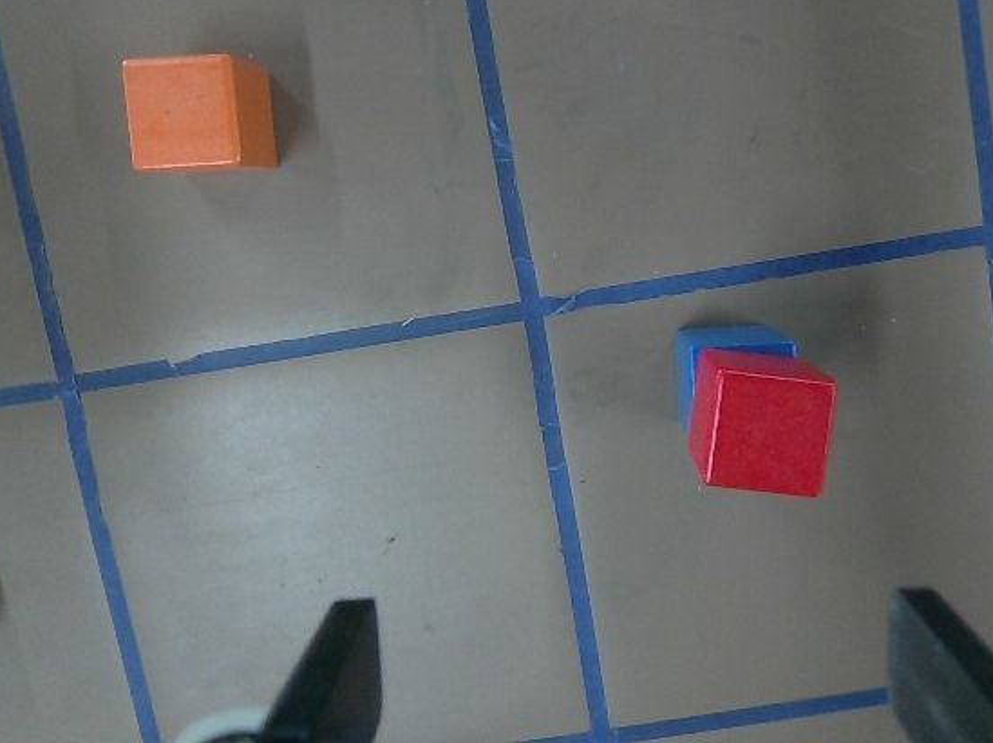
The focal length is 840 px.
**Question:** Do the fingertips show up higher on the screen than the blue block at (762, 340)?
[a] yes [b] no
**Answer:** b

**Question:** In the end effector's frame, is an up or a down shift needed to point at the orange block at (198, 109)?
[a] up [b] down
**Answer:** a

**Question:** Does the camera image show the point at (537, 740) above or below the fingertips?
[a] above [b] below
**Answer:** b

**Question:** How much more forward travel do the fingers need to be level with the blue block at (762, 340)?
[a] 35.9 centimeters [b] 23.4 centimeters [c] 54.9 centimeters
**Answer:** b

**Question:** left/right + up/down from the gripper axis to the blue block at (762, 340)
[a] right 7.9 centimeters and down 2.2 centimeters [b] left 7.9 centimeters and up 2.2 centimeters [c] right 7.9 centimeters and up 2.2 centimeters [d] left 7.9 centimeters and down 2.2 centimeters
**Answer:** c

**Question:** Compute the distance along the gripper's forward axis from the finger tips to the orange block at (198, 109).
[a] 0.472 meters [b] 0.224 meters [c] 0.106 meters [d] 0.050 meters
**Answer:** b

